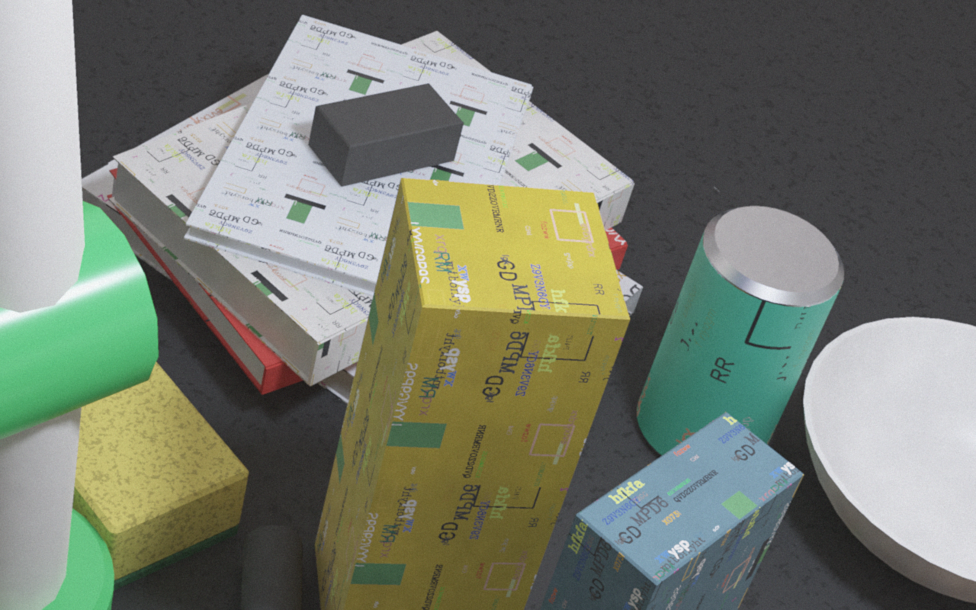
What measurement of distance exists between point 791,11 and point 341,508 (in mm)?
614

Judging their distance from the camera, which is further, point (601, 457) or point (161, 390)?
point (601, 457)

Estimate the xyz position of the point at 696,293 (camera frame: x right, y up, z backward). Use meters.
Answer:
(0.094, 0.005, -0.824)

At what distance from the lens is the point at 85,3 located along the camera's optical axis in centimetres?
105.2

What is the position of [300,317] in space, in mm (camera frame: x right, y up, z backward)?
(-83, -6, -806)

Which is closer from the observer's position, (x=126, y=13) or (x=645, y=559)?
(x=645, y=559)

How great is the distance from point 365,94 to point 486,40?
0.684ft

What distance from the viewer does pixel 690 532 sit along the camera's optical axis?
602mm

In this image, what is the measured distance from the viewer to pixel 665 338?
0.860 meters

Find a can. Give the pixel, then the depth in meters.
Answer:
(740,325), 0.810 meters

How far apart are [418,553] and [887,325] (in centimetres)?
31.8

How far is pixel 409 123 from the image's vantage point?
87.0cm

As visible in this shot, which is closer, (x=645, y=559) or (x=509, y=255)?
(x=645, y=559)

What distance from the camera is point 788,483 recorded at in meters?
0.628

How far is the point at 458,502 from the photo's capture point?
68.3 cm

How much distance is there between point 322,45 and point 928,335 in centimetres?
34.3

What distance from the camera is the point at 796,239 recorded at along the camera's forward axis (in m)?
0.828

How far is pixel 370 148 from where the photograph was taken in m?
0.855
